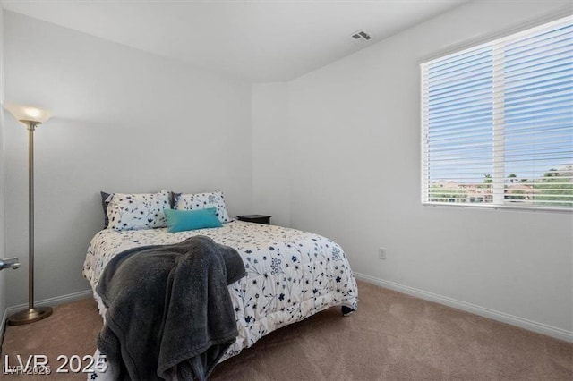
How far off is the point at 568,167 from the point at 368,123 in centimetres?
170

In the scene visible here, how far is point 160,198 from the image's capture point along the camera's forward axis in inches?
119

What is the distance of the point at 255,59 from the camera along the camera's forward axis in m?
3.49

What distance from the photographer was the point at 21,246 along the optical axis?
2.51 meters

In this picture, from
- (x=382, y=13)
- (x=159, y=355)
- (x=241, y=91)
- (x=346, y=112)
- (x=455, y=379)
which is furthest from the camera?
(x=241, y=91)

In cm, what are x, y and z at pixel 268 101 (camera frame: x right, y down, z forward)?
(-28, -134, 425)

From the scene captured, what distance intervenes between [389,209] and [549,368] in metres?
1.64

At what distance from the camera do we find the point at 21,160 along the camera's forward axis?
8.27 feet

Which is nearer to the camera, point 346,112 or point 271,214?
point 346,112

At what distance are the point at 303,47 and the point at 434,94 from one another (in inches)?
58.3

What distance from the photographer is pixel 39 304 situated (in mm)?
2588

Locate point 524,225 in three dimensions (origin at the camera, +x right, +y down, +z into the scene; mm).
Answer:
(1809, 269, 2152)

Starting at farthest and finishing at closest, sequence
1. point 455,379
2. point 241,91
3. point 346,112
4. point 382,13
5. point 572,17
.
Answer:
1. point 241,91
2. point 346,112
3. point 382,13
4. point 572,17
5. point 455,379

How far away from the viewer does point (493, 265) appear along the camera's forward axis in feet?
7.51

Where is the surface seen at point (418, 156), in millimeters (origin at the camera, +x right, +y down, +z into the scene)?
(1298, -339, 2779)

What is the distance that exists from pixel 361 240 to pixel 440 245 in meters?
0.87

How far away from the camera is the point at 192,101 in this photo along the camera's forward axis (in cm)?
366

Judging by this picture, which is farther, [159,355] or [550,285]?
[550,285]

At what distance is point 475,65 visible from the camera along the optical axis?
7.93 ft

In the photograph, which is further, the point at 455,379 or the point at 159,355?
the point at 455,379

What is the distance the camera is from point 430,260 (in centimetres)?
268

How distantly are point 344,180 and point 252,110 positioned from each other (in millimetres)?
1821

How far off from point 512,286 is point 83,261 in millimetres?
3816
